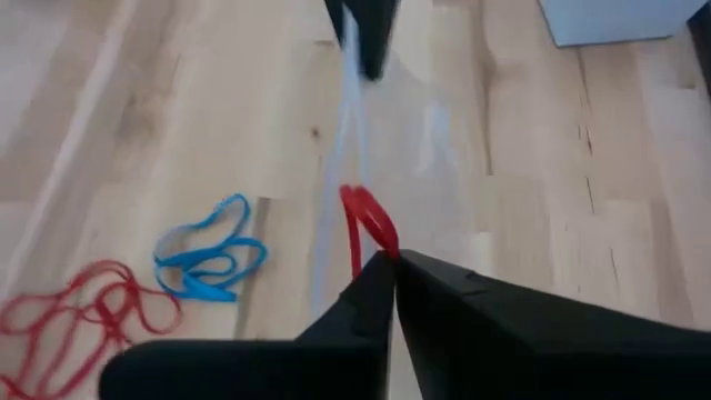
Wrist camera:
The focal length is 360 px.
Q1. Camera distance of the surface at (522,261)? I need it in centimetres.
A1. 25.3 cm

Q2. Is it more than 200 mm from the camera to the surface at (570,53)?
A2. Yep

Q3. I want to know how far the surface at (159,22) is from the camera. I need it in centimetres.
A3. 34.4 cm

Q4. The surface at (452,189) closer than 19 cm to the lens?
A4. Nope

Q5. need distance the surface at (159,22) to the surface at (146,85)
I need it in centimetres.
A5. 7.3 cm

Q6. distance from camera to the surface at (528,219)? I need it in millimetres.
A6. 263 mm

